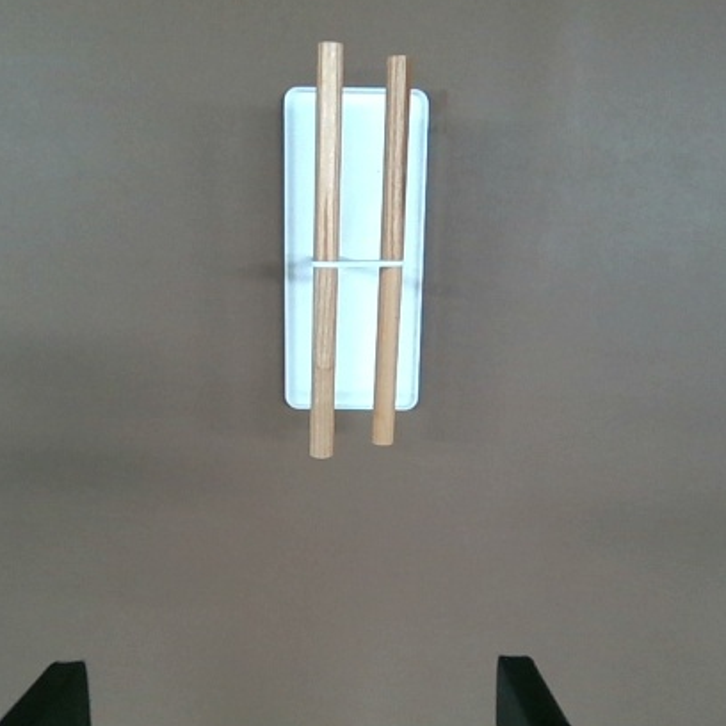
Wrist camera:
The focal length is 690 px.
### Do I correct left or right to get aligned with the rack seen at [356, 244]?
right

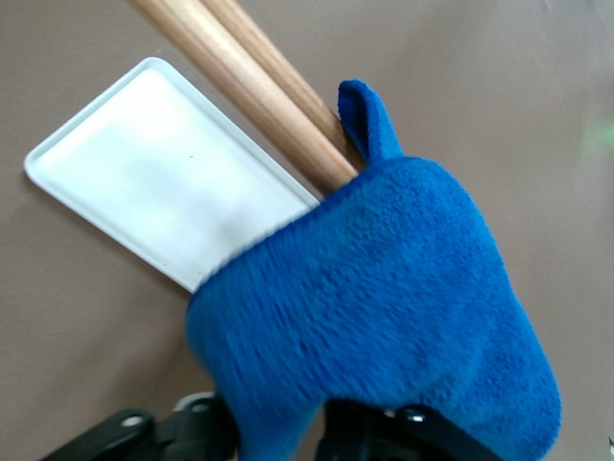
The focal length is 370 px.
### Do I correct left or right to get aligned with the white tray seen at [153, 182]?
left

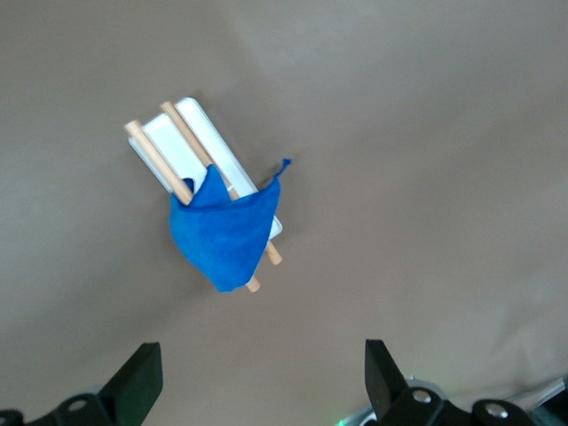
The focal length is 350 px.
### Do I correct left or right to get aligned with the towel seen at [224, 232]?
left

